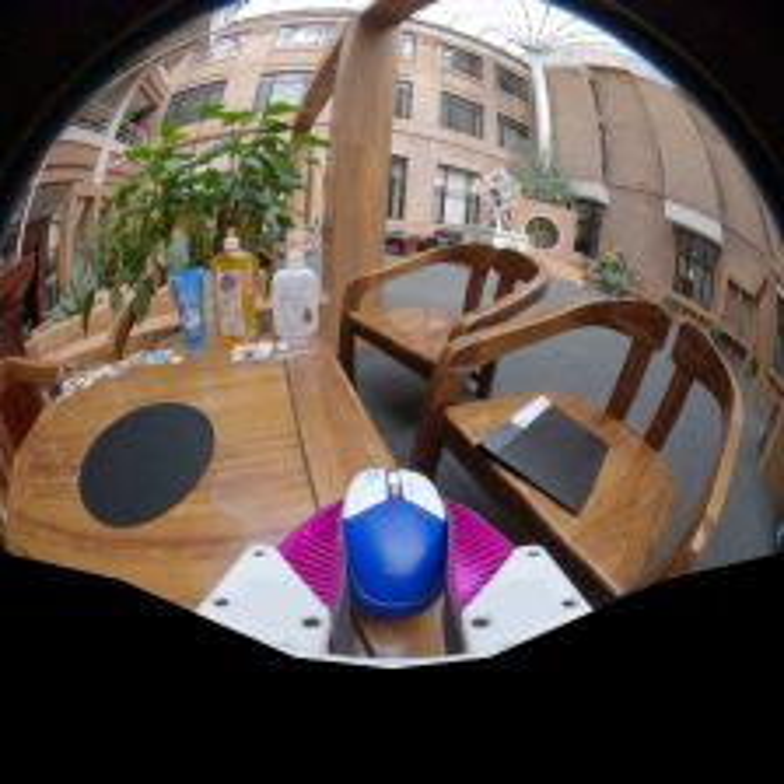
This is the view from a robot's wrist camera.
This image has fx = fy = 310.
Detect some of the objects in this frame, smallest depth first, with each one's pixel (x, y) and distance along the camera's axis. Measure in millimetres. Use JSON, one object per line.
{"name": "wooden chair", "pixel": [603, 551], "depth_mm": 348}
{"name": "blue tube", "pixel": [187, 285], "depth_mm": 433}
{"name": "yellow dish soap bottle", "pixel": [232, 274], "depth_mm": 445}
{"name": "white pump bottle", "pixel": [295, 288], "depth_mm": 506}
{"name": "black folder", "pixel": [554, 453], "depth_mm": 550}
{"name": "wooden chair", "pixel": [414, 341], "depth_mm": 1019}
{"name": "white sculpture", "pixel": [498, 190], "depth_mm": 4873}

